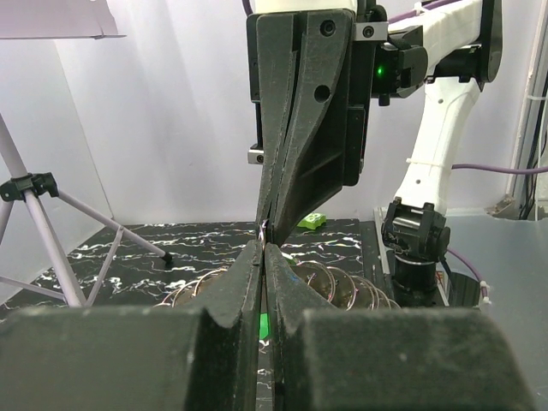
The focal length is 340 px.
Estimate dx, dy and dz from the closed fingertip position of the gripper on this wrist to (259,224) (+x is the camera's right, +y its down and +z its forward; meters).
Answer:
(-0.002, -0.010, 0.011)

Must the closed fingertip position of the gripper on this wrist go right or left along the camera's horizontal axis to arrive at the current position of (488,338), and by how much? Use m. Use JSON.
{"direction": "right", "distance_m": 0.023}

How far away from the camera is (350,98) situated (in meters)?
0.195

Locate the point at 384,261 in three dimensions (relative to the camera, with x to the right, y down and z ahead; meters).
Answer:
(0.221, 0.100, 0.630)

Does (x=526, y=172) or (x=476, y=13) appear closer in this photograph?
(x=476, y=13)

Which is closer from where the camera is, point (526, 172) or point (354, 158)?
point (354, 158)

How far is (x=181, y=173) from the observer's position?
869 mm

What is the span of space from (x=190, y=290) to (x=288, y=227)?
0.504 m

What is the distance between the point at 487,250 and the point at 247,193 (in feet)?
1.737

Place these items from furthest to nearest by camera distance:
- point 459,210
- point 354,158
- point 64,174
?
1. point 64,174
2. point 459,210
3. point 354,158

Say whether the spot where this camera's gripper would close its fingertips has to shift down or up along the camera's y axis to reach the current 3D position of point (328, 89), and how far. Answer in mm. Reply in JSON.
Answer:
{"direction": "up", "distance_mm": 79}

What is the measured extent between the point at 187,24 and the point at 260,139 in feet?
1.966

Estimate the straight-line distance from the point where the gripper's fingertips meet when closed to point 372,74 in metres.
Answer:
0.119

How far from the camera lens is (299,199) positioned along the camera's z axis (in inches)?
7.00

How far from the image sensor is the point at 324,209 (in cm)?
82.7

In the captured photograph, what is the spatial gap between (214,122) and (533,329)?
2.269 ft

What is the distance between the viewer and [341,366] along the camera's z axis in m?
0.032

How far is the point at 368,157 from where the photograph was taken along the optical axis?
763 millimetres

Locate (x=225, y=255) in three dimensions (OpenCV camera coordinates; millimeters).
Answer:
(-90, 102, 722)

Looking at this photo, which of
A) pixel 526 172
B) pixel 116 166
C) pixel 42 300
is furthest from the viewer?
pixel 116 166

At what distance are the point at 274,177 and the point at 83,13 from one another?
0.473 meters

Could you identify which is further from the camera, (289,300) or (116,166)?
(116,166)

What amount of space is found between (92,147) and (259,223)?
89.7cm

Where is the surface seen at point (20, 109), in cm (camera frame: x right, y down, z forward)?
(-53.7, -21.5, 71.9)

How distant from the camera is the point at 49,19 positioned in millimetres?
429

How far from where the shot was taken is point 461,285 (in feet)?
1.772

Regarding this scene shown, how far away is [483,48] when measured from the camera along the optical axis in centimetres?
43.5
